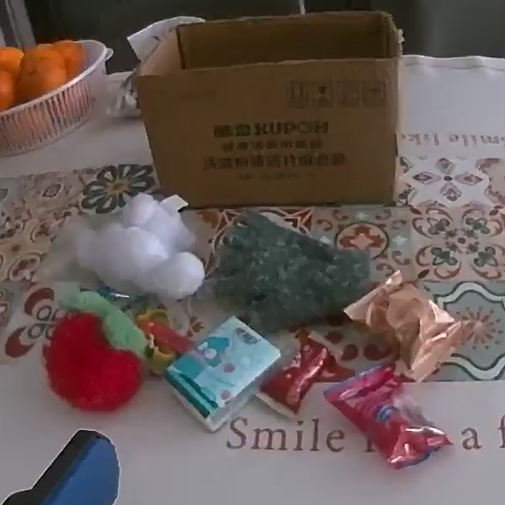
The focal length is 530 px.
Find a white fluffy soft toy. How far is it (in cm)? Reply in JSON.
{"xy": [141, 253], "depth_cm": 41.0}
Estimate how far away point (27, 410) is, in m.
0.364
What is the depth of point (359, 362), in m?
0.389
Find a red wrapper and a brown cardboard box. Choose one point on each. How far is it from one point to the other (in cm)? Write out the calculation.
Red wrapper: pixel (373, 400), depth ≈ 33.9 cm
Brown cardboard box: pixel (259, 111), depth ≈ 43.7 cm
Difference in the image plane ≈ 24.3 cm
Depth difference = 43.7 − 33.9 = 9.8 cm
Straight-line distance = √(difference in the image plane² + depth difference²) = √(24.3² + 9.8²) = 26.2 cm
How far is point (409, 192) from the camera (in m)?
0.529
